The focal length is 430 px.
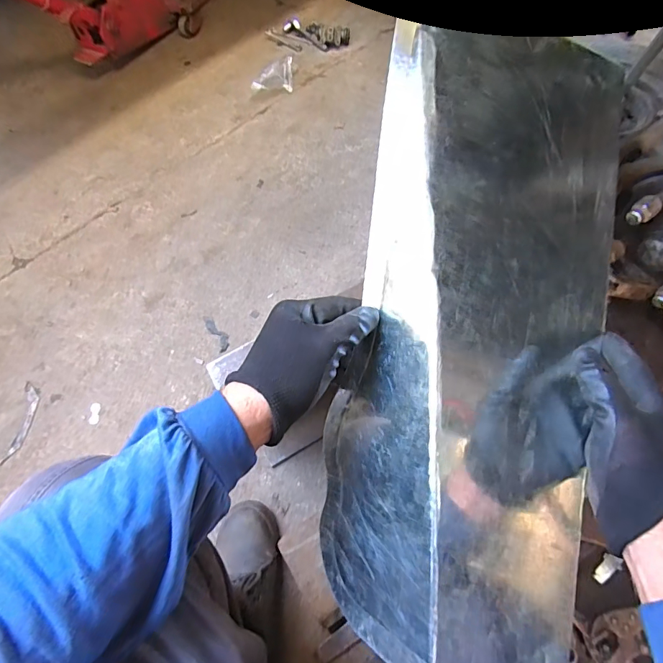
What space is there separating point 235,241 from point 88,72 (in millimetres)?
960

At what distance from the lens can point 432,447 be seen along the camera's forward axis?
0.339 m

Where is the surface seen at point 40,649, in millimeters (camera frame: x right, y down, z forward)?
(-170, 186, 248)

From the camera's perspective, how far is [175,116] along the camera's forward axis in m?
1.353

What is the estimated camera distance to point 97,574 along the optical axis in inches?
10.34

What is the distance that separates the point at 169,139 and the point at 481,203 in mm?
1226

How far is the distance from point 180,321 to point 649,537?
3.029 ft

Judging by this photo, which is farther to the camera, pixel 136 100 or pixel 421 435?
pixel 136 100

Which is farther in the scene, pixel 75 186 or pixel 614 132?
pixel 75 186

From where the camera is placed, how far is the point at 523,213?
37.7 cm

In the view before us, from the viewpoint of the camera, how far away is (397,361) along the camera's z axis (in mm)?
365

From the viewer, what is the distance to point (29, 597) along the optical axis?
0.248 metres

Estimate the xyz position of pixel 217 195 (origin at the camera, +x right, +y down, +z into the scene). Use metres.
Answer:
(-0.316, -0.375, 1.185)

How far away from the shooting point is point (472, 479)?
34.8 centimetres

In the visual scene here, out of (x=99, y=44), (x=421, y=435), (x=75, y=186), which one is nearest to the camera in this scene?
(x=421, y=435)

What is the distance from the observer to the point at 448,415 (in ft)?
1.119

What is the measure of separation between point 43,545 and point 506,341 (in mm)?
363

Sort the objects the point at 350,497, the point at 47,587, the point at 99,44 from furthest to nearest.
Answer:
the point at 99,44 > the point at 350,497 > the point at 47,587

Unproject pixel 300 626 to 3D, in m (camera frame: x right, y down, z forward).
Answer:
(-0.050, 0.486, 0.702)

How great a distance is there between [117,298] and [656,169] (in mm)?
1054

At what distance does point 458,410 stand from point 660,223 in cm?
36.1

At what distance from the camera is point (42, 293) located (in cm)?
105.7

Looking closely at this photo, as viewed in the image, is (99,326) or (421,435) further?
(99,326)
